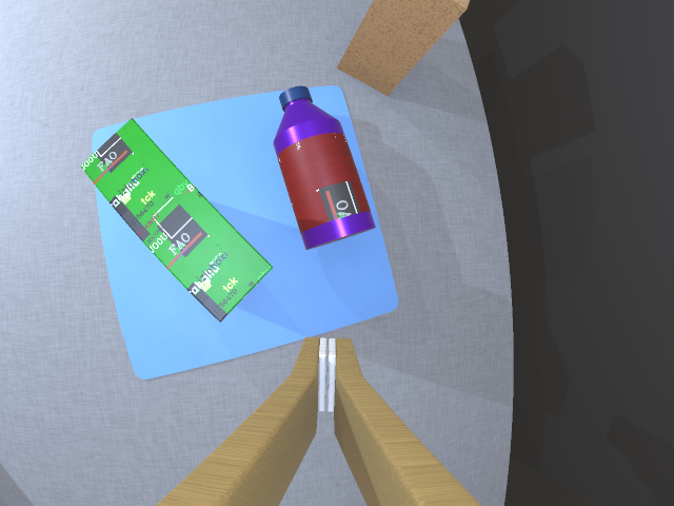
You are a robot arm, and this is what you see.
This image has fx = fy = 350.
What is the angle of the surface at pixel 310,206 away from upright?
Roughly 42°
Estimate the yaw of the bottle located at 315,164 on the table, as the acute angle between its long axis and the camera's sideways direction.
Roughly 71°
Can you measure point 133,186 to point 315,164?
Roughly 157 millimeters
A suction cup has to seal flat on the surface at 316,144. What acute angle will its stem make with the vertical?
Roughly 10°
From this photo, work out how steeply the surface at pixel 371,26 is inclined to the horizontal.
Roughly 90°
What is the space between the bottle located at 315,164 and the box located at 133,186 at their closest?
Roughly 46 millimeters
